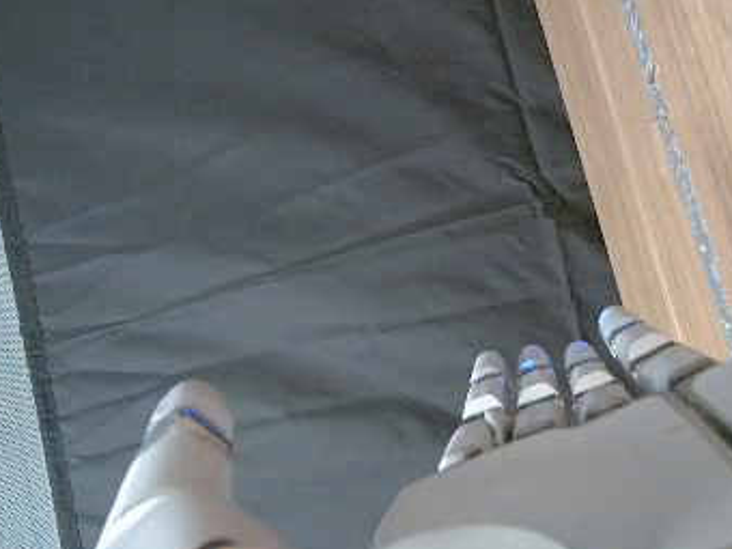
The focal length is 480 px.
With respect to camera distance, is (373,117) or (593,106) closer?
(593,106)

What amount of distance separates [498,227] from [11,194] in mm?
744

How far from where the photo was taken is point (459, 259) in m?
0.596

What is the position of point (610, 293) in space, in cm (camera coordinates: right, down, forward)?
(29.0, 2.0, 52.1)

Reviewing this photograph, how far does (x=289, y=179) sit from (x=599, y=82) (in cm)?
42.7

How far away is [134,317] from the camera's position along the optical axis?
0.774 meters

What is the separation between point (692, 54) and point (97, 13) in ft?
2.808

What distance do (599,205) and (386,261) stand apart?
273 millimetres

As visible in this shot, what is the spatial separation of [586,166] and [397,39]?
298 millimetres

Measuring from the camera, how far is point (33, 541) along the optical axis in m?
1.455

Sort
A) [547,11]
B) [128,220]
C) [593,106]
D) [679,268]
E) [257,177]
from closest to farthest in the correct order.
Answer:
[679,268], [593,106], [547,11], [257,177], [128,220]

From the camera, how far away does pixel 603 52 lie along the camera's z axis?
0.357m

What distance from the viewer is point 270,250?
0.699 meters

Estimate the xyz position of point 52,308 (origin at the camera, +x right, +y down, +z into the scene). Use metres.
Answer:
(-0.445, 0.051, 0.829)

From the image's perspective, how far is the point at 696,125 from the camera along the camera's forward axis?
230 millimetres

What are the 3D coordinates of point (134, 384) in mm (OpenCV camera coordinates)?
(-316, 147, 766)

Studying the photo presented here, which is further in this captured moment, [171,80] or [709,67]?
[171,80]

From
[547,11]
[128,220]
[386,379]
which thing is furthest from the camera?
[128,220]

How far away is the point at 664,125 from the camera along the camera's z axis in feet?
0.896

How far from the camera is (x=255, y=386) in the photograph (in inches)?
27.30

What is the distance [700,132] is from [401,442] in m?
0.484

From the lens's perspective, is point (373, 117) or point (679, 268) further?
point (373, 117)

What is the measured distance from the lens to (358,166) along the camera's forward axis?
65.9 cm
